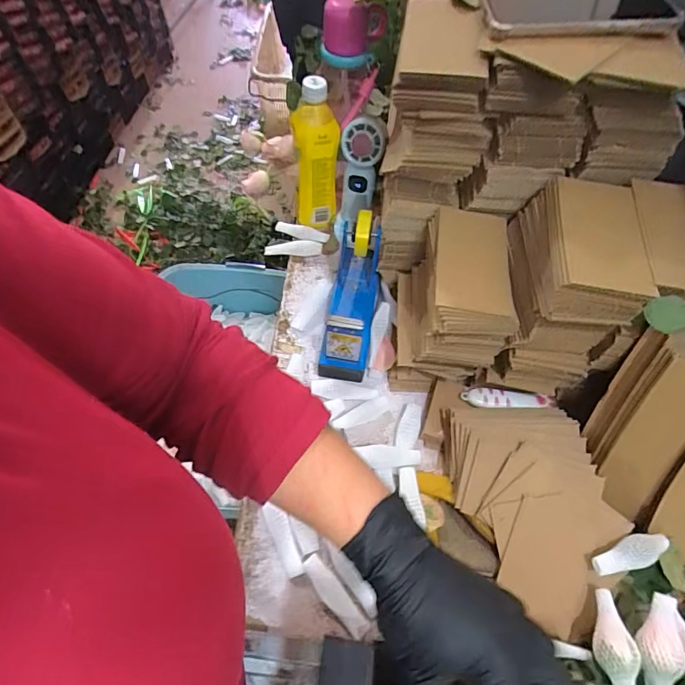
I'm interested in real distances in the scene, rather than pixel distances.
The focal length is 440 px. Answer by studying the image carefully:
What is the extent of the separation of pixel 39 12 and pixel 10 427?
1.95 meters

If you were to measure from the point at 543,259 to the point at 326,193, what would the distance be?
0.38 meters

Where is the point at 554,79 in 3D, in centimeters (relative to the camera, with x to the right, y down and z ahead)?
(18.3, -22.7, 37.8)

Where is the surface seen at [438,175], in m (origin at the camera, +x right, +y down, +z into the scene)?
(0.105, -0.183, 0.481)

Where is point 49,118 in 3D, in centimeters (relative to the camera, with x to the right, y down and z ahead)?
(-119.3, -91.2, 178.7)

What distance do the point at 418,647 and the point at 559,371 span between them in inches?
13.38

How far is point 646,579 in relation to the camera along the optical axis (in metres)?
0.45

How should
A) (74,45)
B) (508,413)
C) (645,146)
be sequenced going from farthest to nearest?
1. (74,45)
2. (508,413)
3. (645,146)

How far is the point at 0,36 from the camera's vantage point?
1.29 m

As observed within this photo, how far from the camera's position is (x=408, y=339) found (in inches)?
21.49

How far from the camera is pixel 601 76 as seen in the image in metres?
0.38

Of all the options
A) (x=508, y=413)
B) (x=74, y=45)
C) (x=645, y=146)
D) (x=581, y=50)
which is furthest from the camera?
(x=74, y=45)

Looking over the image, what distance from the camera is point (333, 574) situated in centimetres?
46.0

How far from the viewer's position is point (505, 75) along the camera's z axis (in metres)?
0.39

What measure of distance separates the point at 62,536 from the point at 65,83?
6.885 feet

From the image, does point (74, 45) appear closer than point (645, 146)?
No

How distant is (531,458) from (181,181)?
95.18 inches

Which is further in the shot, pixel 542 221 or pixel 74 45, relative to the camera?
pixel 74 45

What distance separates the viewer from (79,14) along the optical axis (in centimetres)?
178.0

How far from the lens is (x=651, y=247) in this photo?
398 millimetres

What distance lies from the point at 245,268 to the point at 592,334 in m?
1.08

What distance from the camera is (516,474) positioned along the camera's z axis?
467 mm

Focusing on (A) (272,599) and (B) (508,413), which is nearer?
(A) (272,599)
